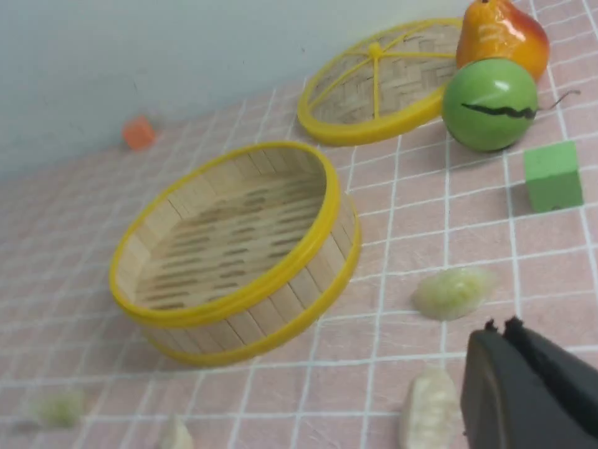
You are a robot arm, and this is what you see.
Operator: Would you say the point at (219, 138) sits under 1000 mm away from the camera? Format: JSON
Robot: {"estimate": true}
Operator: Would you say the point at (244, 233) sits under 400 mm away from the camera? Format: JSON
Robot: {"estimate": false}
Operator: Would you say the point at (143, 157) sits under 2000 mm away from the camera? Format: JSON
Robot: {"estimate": true}
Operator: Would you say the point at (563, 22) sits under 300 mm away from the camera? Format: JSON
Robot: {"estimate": false}
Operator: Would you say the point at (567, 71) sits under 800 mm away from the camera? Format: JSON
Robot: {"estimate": true}
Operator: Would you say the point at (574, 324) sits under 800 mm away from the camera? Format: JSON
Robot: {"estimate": true}
